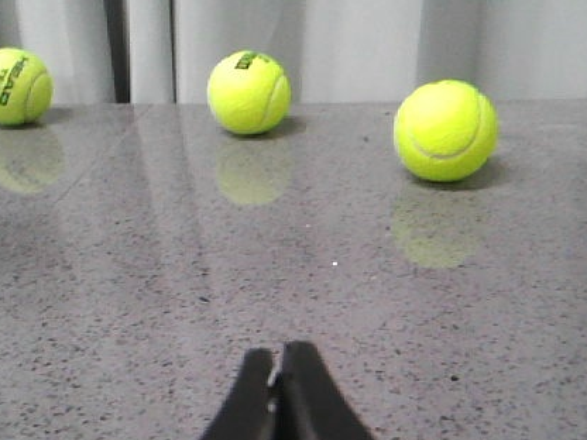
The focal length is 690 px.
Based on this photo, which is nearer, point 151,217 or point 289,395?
point 289,395

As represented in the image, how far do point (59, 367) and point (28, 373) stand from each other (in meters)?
0.012

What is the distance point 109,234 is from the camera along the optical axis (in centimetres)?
40.8

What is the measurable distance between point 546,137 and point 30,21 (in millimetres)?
481

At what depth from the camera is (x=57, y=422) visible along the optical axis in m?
0.262

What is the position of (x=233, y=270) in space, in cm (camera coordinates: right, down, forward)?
(-3.2, 2.6, 36.5)

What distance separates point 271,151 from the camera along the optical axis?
53.6 cm

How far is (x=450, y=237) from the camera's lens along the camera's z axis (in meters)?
0.394

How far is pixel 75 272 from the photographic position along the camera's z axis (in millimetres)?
366

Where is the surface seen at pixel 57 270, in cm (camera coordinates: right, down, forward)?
(-12.6, 2.7, 37.0)

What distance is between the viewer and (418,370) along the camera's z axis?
28.5 cm

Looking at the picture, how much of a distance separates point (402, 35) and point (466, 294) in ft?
1.178

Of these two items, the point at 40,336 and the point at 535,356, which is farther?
the point at 40,336

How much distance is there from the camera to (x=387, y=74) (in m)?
0.650

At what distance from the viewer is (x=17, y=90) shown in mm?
586

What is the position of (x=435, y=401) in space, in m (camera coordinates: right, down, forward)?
(0.054, 0.069, 0.268)

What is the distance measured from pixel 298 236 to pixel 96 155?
0.706ft

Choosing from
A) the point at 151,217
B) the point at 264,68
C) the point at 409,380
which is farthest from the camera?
the point at 264,68

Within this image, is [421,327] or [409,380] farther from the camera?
[421,327]

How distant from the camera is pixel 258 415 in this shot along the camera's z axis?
0.089 metres

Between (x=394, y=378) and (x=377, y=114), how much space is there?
0.371 meters

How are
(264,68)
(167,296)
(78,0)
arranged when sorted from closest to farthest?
(167,296)
(264,68)
(78,0)

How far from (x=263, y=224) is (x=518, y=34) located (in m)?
0.358
